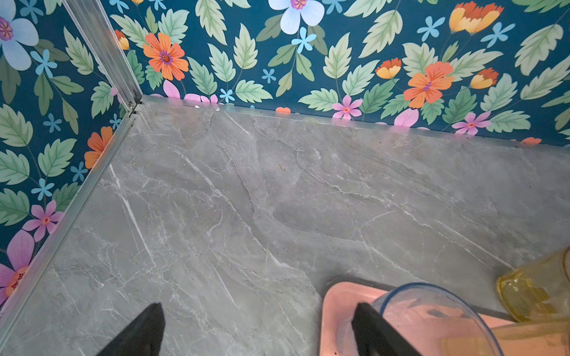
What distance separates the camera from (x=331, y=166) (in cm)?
41.8

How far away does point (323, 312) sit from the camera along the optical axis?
0.941 ft

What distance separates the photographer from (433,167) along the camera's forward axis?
1.442ft

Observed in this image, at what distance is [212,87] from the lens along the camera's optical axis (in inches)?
18.64

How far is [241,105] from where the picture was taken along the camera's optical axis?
0.500 metres

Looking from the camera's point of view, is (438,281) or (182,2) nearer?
(438,281)

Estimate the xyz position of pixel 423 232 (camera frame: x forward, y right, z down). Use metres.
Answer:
(0.367, 0.209, 0.080)

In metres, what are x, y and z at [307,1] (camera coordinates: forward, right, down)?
(0.356, 0.032, -0.249)

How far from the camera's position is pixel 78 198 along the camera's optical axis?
0.361 m

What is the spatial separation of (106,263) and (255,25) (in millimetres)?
417

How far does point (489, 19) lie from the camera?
0.367 metres

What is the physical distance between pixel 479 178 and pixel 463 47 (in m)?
0.206

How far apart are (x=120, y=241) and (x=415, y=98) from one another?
564mm

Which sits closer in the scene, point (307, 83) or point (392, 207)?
point (392, 207)

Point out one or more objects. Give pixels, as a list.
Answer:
- pale blue glass [439,329]

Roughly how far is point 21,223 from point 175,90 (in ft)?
1.143

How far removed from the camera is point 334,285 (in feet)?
0.976

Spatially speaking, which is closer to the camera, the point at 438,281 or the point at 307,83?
the point at 438,281
